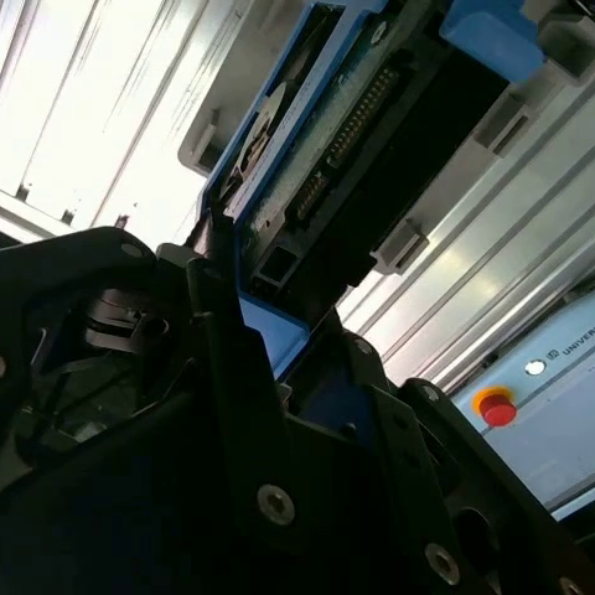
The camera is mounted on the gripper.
Of the two, the red button and the blue bracket at pixel <491, 30>, which one is farther back? Format: JSON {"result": "red button"}
I need the width of the red button. Use centimetres. Format: JSON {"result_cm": 2.7}
